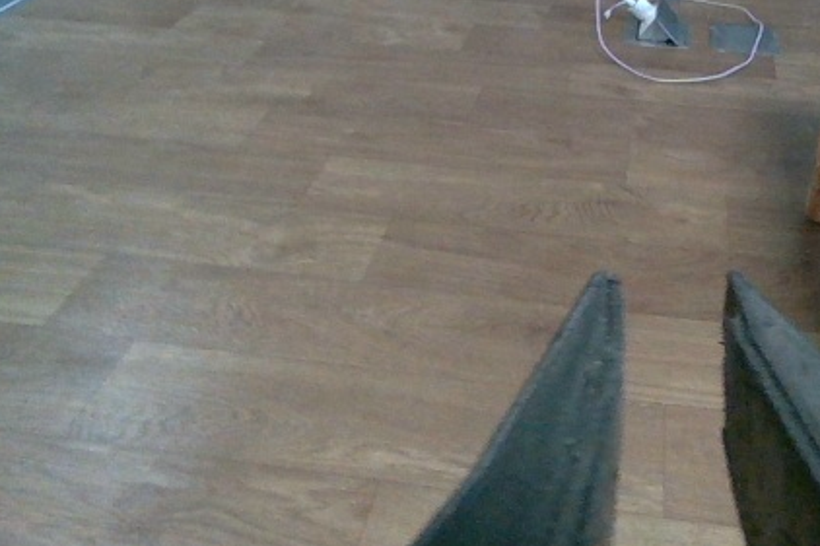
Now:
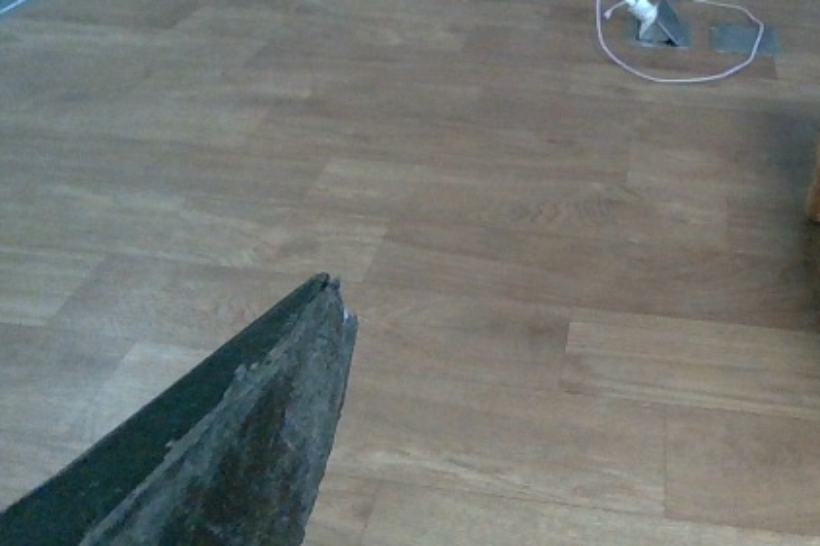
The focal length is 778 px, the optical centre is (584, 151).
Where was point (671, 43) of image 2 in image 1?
[670, 43]
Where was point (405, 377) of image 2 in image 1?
[403, 377]
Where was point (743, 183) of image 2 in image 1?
[742, 184]
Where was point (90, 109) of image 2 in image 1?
[89, 108]
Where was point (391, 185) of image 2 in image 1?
[390, 185]
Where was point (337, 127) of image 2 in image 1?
[336, 126]
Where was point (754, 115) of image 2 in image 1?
[754, 116]
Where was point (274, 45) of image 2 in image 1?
[274, 44]
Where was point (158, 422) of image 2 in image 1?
on the gripper
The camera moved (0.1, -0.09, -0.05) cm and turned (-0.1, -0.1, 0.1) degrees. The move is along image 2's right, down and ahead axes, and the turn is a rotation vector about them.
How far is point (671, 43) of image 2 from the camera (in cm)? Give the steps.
Same point in image 1: (670, 43)
Lens distortion: small
Without the rotation = (670, 43) rotated by (0.1, 0.1, -0.1) degrees = (671, 41)
Shift in y = 41 - 43 = -2 px, too small to triangulate
Estimated depth ~ 141.1 cm
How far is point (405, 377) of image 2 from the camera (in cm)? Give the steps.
Same point in image 1: (403, 377)
Lens distortion: small
Without the rotation = (403, 377) rotated by (0.1, 0.1, -0.1) degrees = (405, 376)
Shift in y = 376 - 377 = -1 px, too small to triangulate
Estimated depth ~ 76.9 cm
